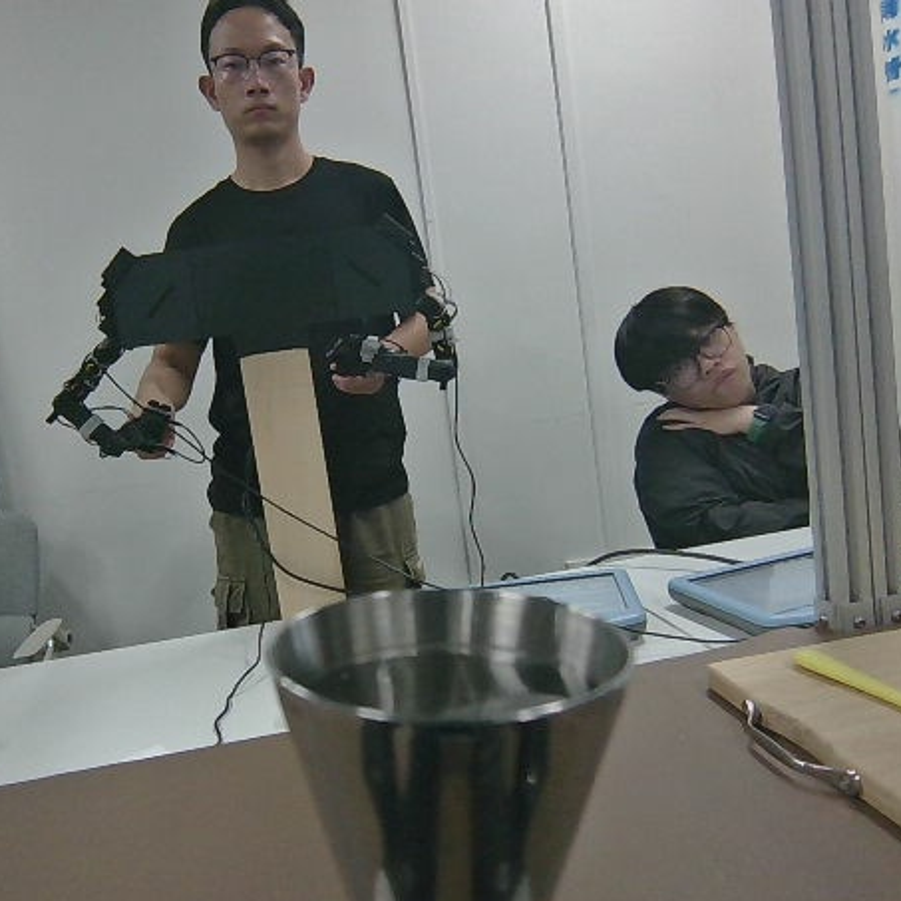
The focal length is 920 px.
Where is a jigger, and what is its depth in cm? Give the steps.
Pixel: (436, 864)
Edges: (305, 772), (593, 772)
Size in the image = 593 - 305 = 288 px
Physical size ≈ 6.8 cm
Depth = focal length · physical size / size in the image = 920 · 6.8 / 288 = 21.7 cm
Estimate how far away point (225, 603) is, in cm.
172.1
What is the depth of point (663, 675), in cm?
69.5
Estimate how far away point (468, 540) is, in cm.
269.7
